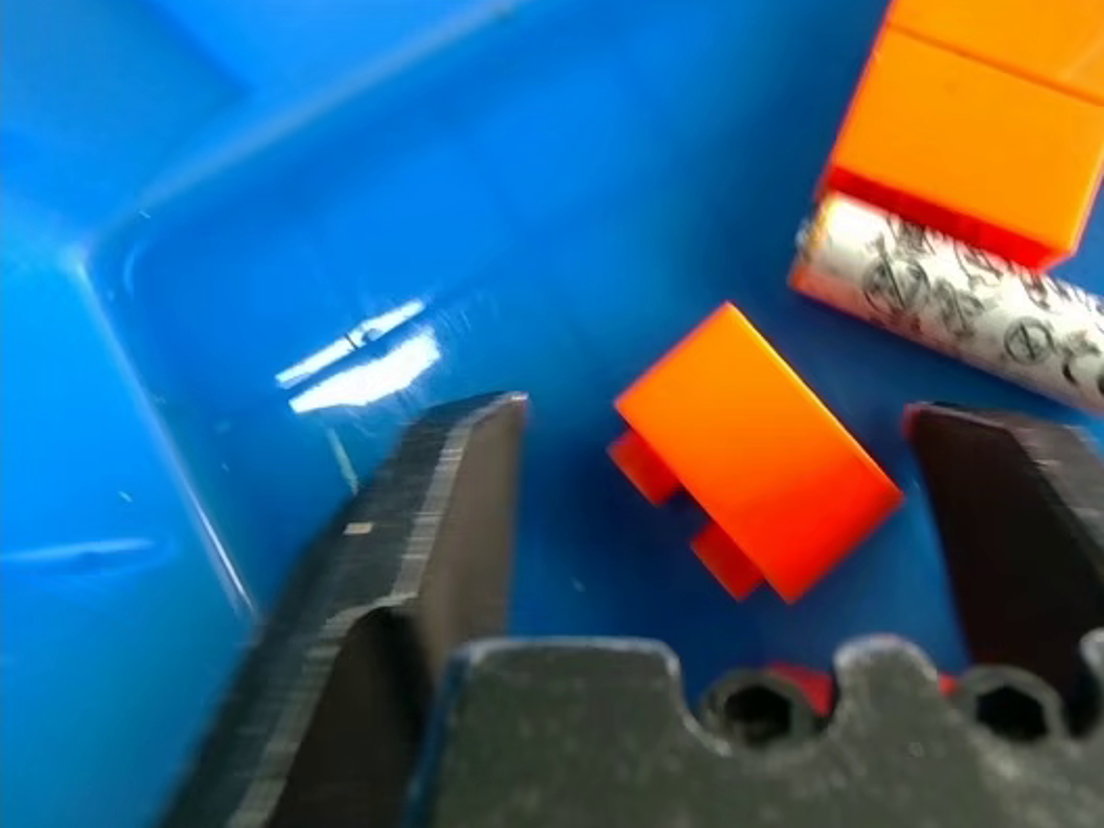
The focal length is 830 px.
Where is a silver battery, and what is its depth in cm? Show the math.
Pixel: (996, 316)
Opposite edges: (964, 360), (1005, 262)
Apparent size = sqrt((1005 - 964)**2 + (360 - 262)**2) = 106 px
Actual size ~ 1.3 cm
Depth = focal length * actual size / apparent size = 830 * 1.3 / 106 = 10.2 cm
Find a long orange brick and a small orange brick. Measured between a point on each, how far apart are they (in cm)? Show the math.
Long orange brick: at (1004, 86), depth ~ 10.0 cm
Small orange brick: at (753, 452), depth ~ 9.7 cm
Gap across the image ~ 5.4 cm
Depth gap = 10.0 - 9.7 = 0.3 cm
Total distance = sqrt(gap across the image**2 + depth gap**2) = sqrt(5.4**2 + 0.3**2) = 5.4 cm
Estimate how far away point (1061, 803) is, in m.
0.050
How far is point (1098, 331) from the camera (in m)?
0.099
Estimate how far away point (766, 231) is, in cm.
11.9
